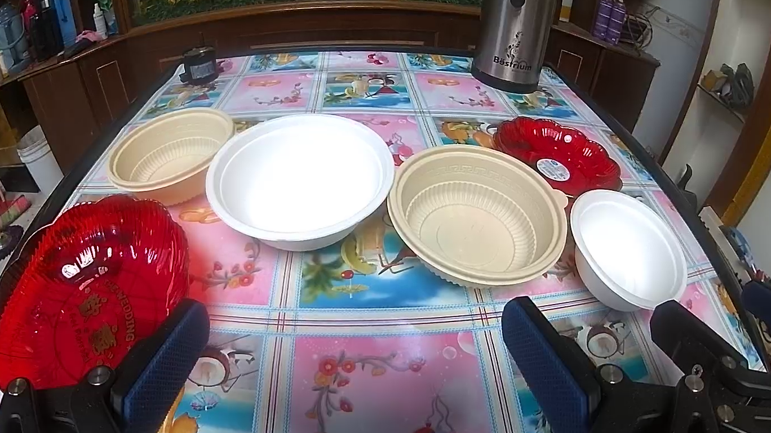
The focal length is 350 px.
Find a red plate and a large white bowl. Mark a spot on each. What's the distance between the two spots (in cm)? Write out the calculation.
Red plate: at (84, 291), depth ≈ 22.5 cm
Large white bowl: at (298, 182), depth ≈ 32.7 cm
Offset in the image plane ≈ 20.3 cm
Depth offset = 32.7 − 22.5 = 10.2 cm
Distance = √(offset in the image plane² + depth offset²) = √(20.3² + 10.2²) = 22.7 cm
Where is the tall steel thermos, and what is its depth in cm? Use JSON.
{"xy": [518, 4], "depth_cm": 40.7}
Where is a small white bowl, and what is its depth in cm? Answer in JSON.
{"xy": [625, 246], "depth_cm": 25.3}
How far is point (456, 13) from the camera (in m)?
1.15
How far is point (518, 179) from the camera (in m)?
0.28
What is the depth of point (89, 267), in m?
0.23
